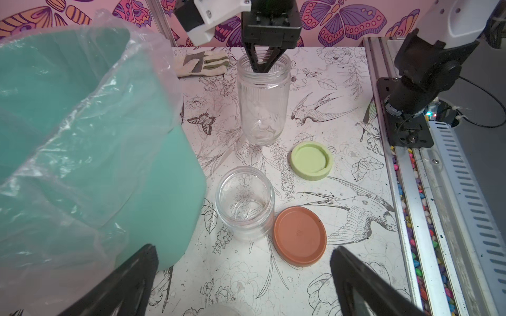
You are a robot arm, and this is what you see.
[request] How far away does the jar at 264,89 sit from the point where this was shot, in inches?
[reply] 10.1
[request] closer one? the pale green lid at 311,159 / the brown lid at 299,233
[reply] brown lid
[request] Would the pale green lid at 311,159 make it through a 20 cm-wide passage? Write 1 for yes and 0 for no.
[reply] 1
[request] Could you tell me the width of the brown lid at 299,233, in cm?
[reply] 8.0
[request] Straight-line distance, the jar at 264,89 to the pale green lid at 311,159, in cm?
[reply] 17.8
